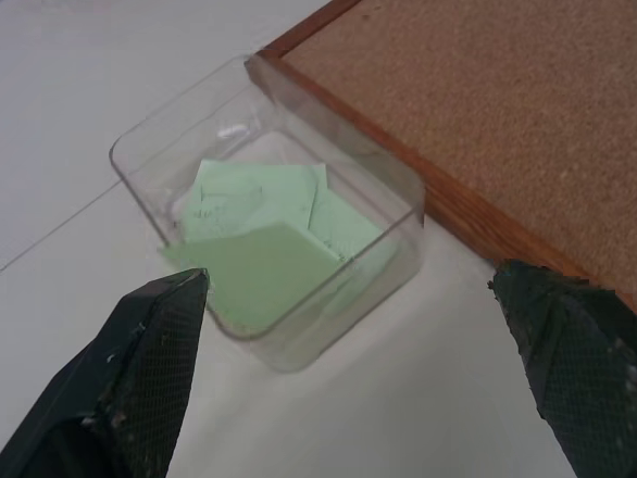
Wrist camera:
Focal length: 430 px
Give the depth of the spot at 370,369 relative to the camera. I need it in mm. The camera is 194 millimeters from the spot at 370,369.
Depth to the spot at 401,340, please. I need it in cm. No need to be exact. Roughly 20 centimeters.
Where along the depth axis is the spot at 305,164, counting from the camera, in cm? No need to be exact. Maybe 27 centimeters.
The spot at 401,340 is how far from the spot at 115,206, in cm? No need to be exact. About 21 centimeters apart.
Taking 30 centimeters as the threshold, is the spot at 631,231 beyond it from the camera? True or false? false
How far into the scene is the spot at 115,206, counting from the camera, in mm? I'd say 288 millimeters.
